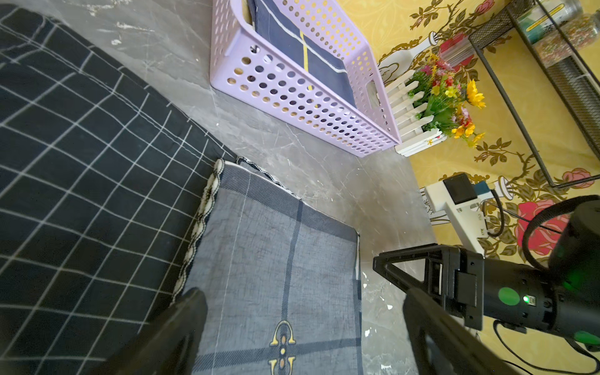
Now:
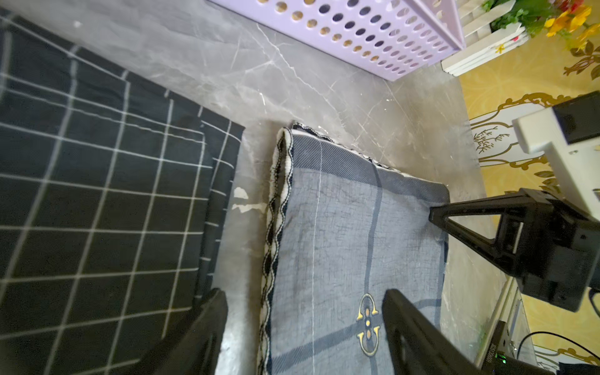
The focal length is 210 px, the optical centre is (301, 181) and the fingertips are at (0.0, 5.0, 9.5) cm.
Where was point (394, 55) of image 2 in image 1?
[360, 143]
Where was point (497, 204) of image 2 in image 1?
[423, 250]
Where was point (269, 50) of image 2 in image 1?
[292, 137]
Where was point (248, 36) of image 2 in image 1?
[282, 130]
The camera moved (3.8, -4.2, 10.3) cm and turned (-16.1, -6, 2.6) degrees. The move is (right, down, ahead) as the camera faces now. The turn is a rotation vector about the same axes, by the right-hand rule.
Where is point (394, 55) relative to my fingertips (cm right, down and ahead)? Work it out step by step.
Match in image 1: (360, 143)
Lens distortion: small, but non-square pixels can throw off triangulation
Depth by eye ≈ 22.6 cm
Right of the camera ≈ 10.0 cm
Down from the camera ≈ -12.7 cm
From the fingertips = (right, down, depth) − fingertips = (10.0, -12.7, 22.6) − (0.0, 5.0, 9.5) = (10.0, -17.7, 13.1) cm
Would the fingertips close on that exact spot? no
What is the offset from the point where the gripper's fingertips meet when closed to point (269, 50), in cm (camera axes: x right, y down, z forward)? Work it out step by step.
Match in image 1: (292, 137)
Lens distortion: small
Without the rotation = (292, 137) rotated by (16.1, 6, -2.6) degrees = (311, 70)
Disparity in x = 311 − 269 = 42 px
Pixels from centre = 311 − 301 = 10 px
Depth = (focal length × move right − pixels from centre × move ahead) / disparity = (210 × 3.8 − 10 × 10.3) / 42 = (798 − 103) / 42 = 695 / 42 = 16.5 cm
Right of the camera ≈ -2.5 cm
Down from the camera ≈ -9.7 cm
From the fingertips = (right, down, depth) − fingertips = (-2.5, -9.7, 16.5) − (0.0, 5.0, 9.5) = (-2.5, -14.7, 7.0) cm
Would the fingertips close on that exact spot? no
